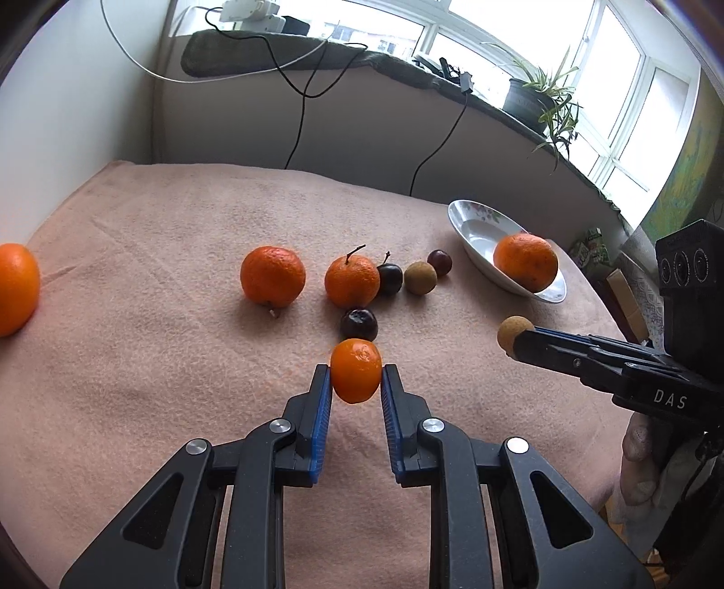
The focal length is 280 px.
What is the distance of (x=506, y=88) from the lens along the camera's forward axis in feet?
1.593

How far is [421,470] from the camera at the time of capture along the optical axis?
66mm

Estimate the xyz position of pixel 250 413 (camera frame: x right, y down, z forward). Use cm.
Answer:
(-5.2, 5.5, 12.2)

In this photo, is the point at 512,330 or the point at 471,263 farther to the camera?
the point at 471,263

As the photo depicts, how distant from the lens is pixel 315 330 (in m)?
0.170

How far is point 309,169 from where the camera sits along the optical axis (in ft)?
1.448

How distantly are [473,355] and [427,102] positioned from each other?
432 mm

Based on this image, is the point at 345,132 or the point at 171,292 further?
the point at 345,132

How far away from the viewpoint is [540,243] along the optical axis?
0.733 ft

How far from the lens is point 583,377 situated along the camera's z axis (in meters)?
0.105

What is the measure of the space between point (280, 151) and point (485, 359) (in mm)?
428

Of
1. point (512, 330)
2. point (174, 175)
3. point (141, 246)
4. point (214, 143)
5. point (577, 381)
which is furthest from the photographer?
point (214, 143)

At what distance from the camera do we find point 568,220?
647mm

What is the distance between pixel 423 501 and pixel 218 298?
168mm

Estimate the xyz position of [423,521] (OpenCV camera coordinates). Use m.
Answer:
(0.033, 0.109, 0.104)

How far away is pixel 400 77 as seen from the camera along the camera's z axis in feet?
1.132

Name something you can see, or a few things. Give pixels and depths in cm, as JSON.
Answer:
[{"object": "pink blanket", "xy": [135, 362], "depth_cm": 11.4}, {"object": "small orange fruit", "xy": [356, 377], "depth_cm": 11.1}]

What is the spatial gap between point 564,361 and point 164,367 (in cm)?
21.0
